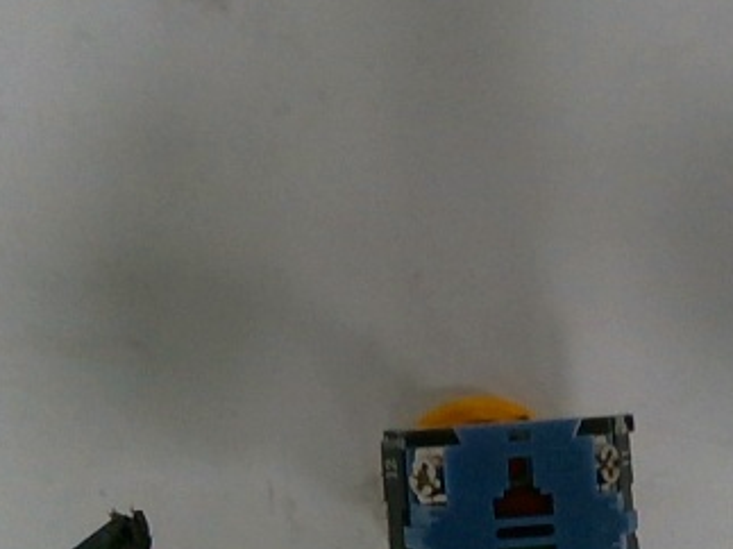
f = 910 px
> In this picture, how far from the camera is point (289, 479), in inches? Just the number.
7.7
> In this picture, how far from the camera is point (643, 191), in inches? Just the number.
8.0
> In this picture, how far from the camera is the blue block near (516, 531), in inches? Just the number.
4.8
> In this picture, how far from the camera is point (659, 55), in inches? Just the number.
8.3
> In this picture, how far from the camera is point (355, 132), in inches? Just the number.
8.2
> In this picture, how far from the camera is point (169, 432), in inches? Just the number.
7.8
